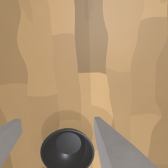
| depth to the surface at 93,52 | 22.0 cm. |
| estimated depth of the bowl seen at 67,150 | 25.4 cm. |
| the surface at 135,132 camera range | 25.6 cm. |
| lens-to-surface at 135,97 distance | 24.0 cm. |
